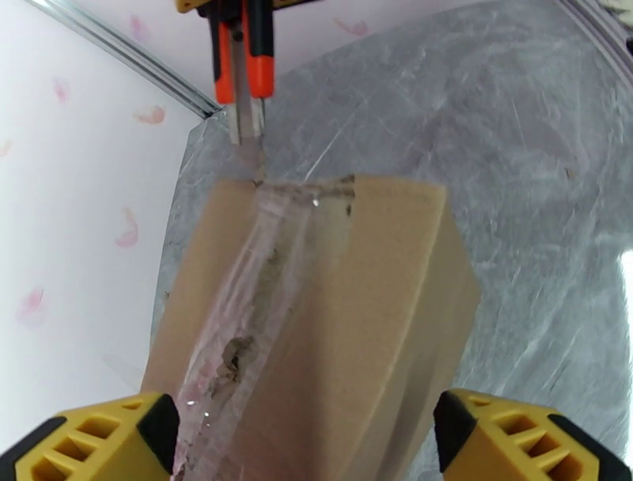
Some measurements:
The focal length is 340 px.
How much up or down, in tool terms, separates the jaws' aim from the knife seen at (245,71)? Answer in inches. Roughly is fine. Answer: 4 up
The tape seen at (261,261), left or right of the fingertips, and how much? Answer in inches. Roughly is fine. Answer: 1 to the left
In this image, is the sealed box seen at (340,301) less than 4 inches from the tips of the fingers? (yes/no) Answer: Yes.
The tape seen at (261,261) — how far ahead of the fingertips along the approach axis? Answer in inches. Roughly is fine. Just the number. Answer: 3
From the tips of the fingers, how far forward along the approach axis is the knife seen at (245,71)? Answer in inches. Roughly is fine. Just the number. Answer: 4
